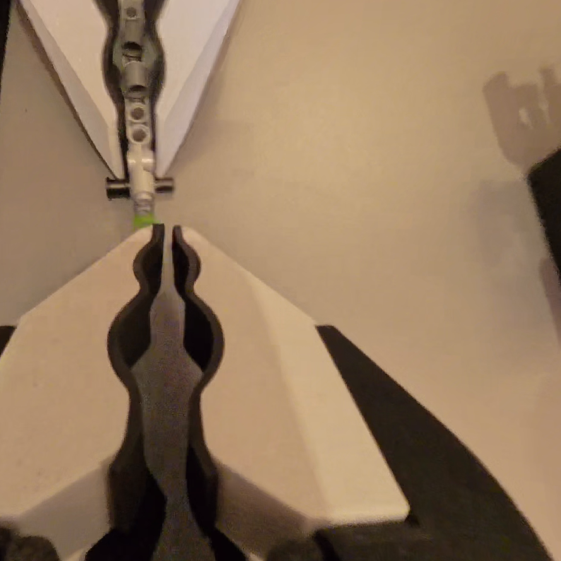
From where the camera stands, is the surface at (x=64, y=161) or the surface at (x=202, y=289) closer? the surface at (x=202, y=289)
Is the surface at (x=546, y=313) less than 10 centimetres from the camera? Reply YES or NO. NO
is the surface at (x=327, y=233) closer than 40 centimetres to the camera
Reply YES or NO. YES
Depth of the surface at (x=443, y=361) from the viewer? ~17.7 centimetres
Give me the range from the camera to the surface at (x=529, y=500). ~17.0 centimetres
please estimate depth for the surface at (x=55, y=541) ~6.2 centimetres
